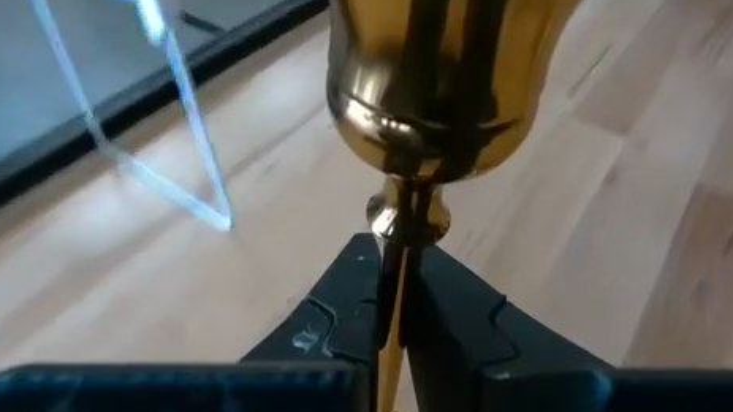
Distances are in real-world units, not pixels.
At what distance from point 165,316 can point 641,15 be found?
0.453 metres

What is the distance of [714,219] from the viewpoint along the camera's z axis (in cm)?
28.9

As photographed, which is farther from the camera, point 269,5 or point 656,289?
point 269,5

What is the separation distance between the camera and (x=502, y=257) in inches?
10.72

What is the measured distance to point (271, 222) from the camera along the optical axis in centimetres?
29.0

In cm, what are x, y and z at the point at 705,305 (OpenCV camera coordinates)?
(16.1, 4.7, 25.3)

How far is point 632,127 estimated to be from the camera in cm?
34.4

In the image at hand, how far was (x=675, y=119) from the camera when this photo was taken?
34.8cm

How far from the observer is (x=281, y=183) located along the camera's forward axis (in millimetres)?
312

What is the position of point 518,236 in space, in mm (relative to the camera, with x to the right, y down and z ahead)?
(81, 16, 281)

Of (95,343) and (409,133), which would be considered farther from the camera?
(95,343)

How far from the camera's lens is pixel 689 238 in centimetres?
28.0

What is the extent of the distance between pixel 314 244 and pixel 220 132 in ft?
0.398

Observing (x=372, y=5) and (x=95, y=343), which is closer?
(x=372, y=5)

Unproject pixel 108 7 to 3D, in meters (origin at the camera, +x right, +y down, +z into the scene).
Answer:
(-1.265, -0.973, 2.385)

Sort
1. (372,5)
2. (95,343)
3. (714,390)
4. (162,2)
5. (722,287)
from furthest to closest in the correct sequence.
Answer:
(722,287), (95,343), (162,2), (372,5), (714,390)

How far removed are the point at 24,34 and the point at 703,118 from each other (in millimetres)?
2691

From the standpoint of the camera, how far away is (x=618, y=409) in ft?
0.121

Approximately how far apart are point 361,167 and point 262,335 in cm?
12.4

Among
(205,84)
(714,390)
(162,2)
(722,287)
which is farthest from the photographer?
(205,84)

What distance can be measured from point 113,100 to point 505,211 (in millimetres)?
273

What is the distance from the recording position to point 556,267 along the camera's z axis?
10.56 inches

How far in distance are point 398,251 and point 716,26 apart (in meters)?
0.474
